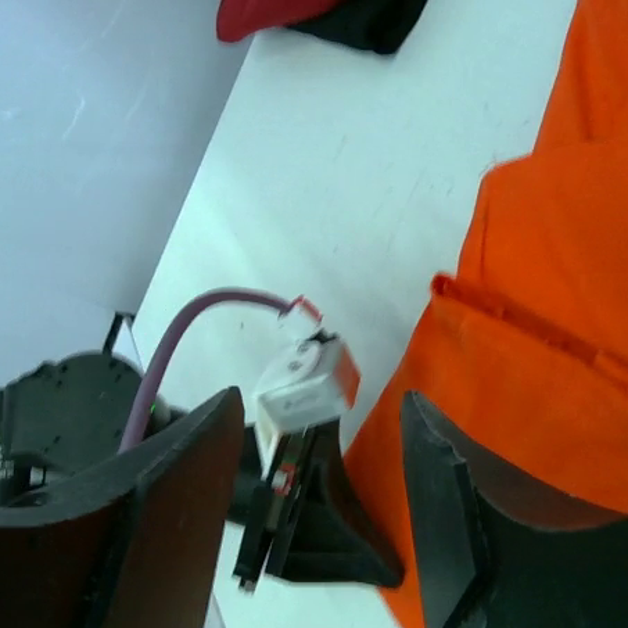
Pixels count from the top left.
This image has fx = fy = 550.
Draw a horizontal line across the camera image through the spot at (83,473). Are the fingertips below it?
No
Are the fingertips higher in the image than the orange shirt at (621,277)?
No
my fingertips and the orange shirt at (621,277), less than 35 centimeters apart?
Yes
